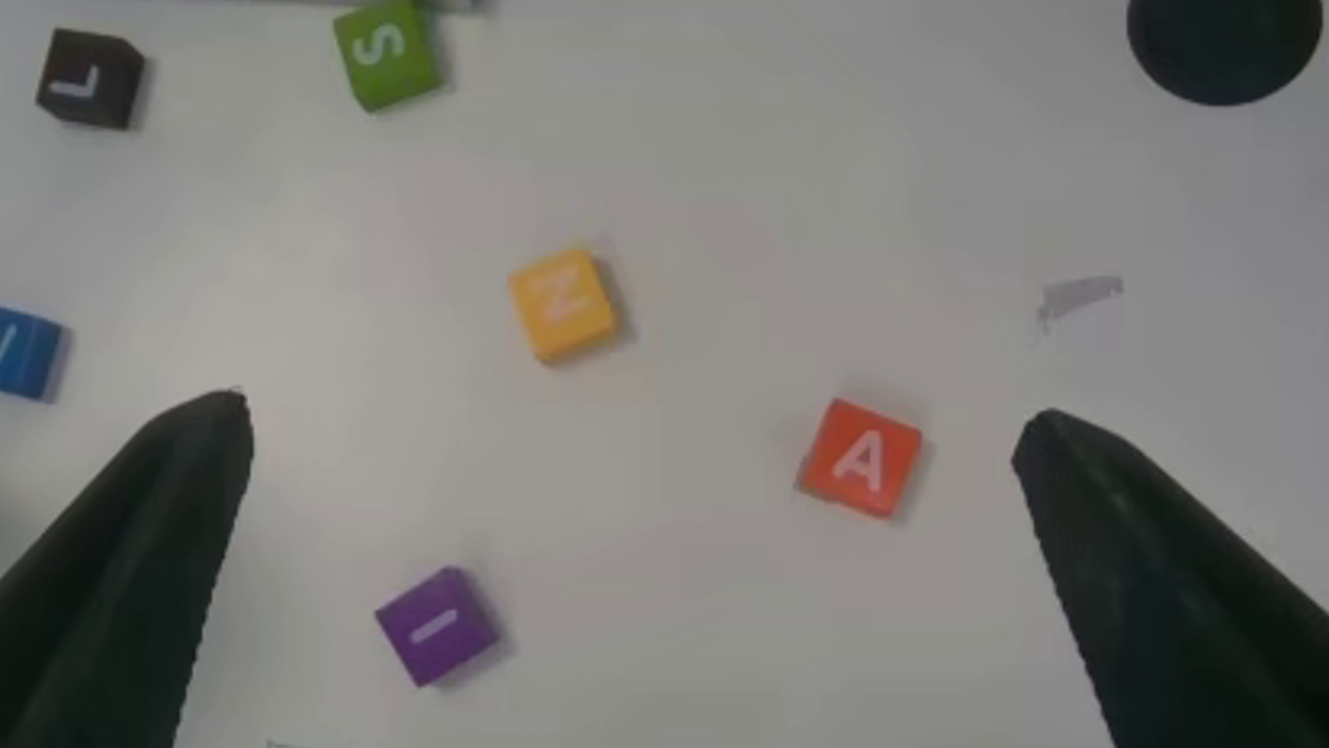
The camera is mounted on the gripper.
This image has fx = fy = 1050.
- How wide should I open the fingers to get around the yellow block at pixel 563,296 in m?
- 0.029 m
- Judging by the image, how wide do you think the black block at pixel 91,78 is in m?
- 0.032 m
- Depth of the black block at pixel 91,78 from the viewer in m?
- 0.375 m
